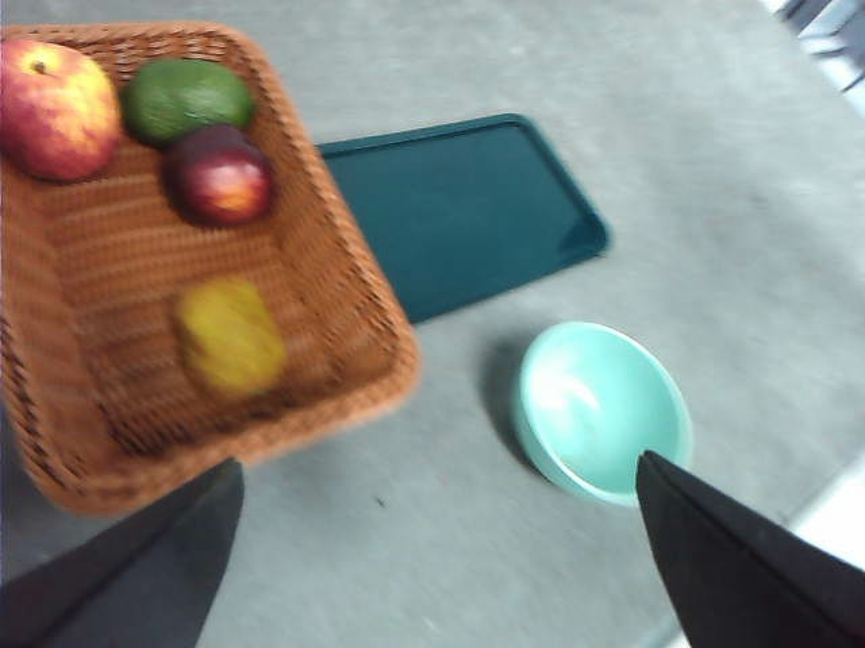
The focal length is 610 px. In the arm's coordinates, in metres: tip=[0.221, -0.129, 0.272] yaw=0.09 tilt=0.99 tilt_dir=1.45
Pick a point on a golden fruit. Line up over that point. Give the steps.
Golden fruit: at (230, 335)
Going straight down, the gripper lands at: (296, 639)
Offset right in the image ~ -0.061 m
Offset up in the image ~ 0.135 m
Image right, in the arm's axes = (cos(yaw), sin(yaw)) = (cos(0.09), sin(0.09)) = (0.996, 0.090)
Image up, in the arm's axes = (-sin(yaw), cos(yaw)) = (-0.090, 0.996)
Move = offset right * image right + offset up * image up = -0.061 * (0.996, 0.090) + 0.135 * (-0.090, 0.996) = (-0.073, 0.129) m
New position = tip + move = (0.221, -0.129) + (-0.073, 0.129) = (0.148, 0.000) m
Distance to move = sqrt((-0.073)**2 + 0.129**2) = 0.148 m
Already lined up (within 0.02 m)? 0.148 >= 0.02, so no
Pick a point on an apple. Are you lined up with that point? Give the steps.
Apple: at (54, 91)
Going straight down, the gripper lands at: (296, 639)
Offset right in the image ~ -0.175 m
Offset up in the image ~ 0.249 m
Image right, in the arm's axes = (cos(yaw), sin(yaw)) = (cos(0.09), sin(0.09)) = (0.996, 0.090)
Image up, in the arm's axes = (-sin(yaw), cos(yaw)) = (-0.090, 0.996)
Move = offset right * image right + offset up * image up = -0.175 * (0.996, 0.090) + 0.249 * (-0.090, 0.996) = (-0.197, 0.232) m
New position = tip + move = (0.221, -0.129) + (-0.197, 0.232) = (0.024, 0.103) m
Distance to move = sqrt((-0.197)**2 + 0.232**2) = 0.304 m
Lined up (within 0.02 m)? 0.304 >= 0.02, so no
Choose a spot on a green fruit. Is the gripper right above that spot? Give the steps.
Green fruit: at (187, 99)
Going straight down, the gripper lands at: (296, 639)
Offset right in the image ~ -0.115 m
Offset up in the image ~ 0.290 m
Image right, in the arm's axes = (cos(yaw), sin(yaw)) = (cos(0.09), sin(0.09)) = (0.996, 0.090)
Image up, in the arm's axes = (-sin(yaw), cos(yaw)) = (-0.090, 0.996)
Move = offset right * image right + offset up * image up = -0.115 * (0.996, 0.090) + 0.290 * (-0.090, 0.996) = (-0.141, 0.278) m
New position = tip + move = (0.221, -0.129) + (-0.141, 0.278) = (0.080, 0.149) m
Distance to move = sqrt((-0.141)**2 + 0.278**2) = 0.312 m
Lined up (within 0.02 m)? 0.312 >= 0.02, so no
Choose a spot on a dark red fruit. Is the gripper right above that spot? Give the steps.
Dark red fruit: at (219, 176)
Going straight down, the gripper lands at: (296, 639)
Offset right in the image ~ -0.086 m
Offset up in the image ~ 0.235 m
Image right, in the arm's axes = (cos(yaw), sin(yaw)) = (cos(0.09), sin(0.09)) = (0.996, 0.090)
Image up, in the arm's axes = (-sin(yaw), cos(yaw)) = (-0.090, 0.996)
Move = offset right * image right + offset up * image up = -0.086 * (0.996, 0.090) + 0.235 * (-0.090, 0.996) = (-0.107, 0.226) m
New position = tip + move = (0.221, -0.129) + (-0.107, 0.226) = (0.114, 0.097) m
Distance to move = sqrt((-0.107)**2 + 0.226**2) = 0.250 m
Lined up (within 0.02 m)? 0.250 >= 0.02, so no
